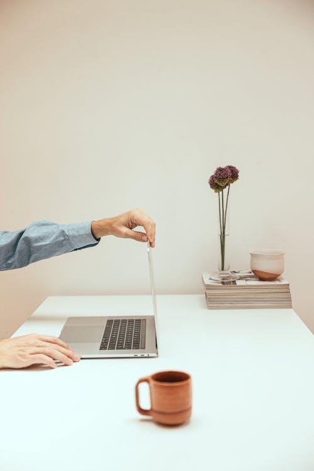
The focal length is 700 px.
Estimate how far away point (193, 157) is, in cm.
214.5
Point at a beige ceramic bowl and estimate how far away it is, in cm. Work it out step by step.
Location: (267, 264)
Opposite edges: (250, 258), (284, 269)
Apparent span = √((284 − 250)² + (269 − 258)²) = 36 px
True span ≈ 10.0 cm
Depth = focal length × true span / apparent span = 700 × 10.0 / 36 = 194.4 cm
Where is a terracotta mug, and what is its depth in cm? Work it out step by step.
Location: (167, 397)
Opposite edges: (159, 372), (177, 424)
Apparent span = √((177 − 159)² + (424 − 372)²) = 55 px
True span ≈ 10.3 cm
Depth = focal length × true span / apparent span = 700 × 10.3 / 55 = 131.1 cm
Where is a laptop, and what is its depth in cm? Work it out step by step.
Location: (115, 332)
Opposite edges: (70, 346), (155, 318)
Apparent span = √((155 − 70)² + (346 − 318)²) = 89 px
True span ≈ 22.1 cm
Depth = focal length × true span / apparent span = 700 × 22.1 / 89 = 173.8 cm
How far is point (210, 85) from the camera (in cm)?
212.5
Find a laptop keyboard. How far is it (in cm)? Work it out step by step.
Location: (124, 335)
Opposite edges: (102, 339), (146, 331)
Apparent span = √((146 − 102)² + (339 − 331)²) = 45 px
True span ≈ 11.0 cm
Depth = focal length × true span / apparent span = 700 × 11.0 / 45 = 171.1 cm
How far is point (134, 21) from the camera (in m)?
2.12
